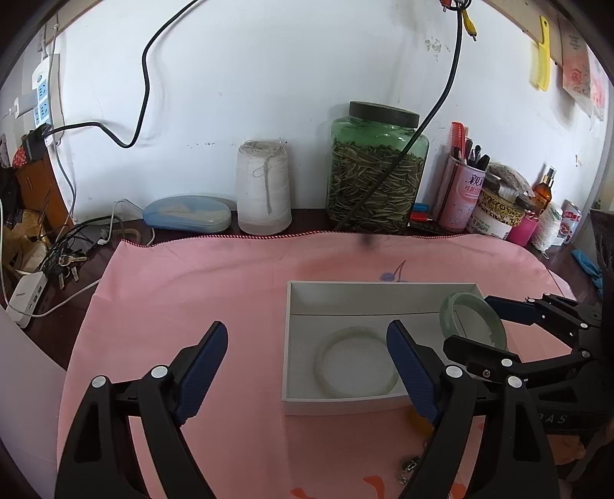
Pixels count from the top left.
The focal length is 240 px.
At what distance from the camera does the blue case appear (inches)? 11.9 inches.
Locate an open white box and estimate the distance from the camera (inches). (383, 286), 7.5 inches
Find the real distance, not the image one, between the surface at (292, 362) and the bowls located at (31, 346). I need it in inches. No bowls in view, so I can't say.
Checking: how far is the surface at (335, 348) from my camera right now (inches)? 7.5 inches.
